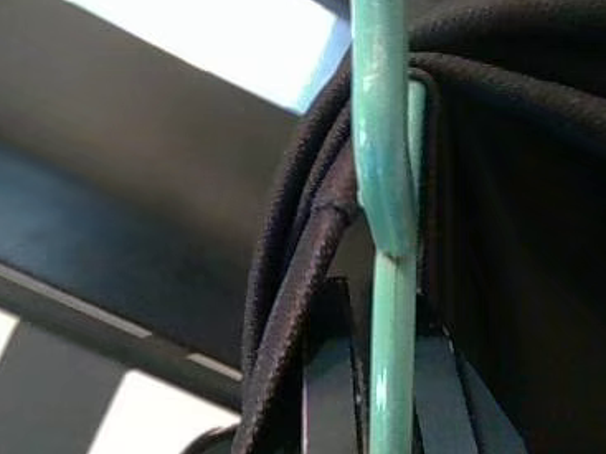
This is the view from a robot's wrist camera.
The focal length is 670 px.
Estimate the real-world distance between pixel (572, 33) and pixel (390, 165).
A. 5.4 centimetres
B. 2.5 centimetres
A
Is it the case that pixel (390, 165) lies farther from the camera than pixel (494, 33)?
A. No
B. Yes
A
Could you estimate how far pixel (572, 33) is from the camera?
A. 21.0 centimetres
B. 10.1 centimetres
B
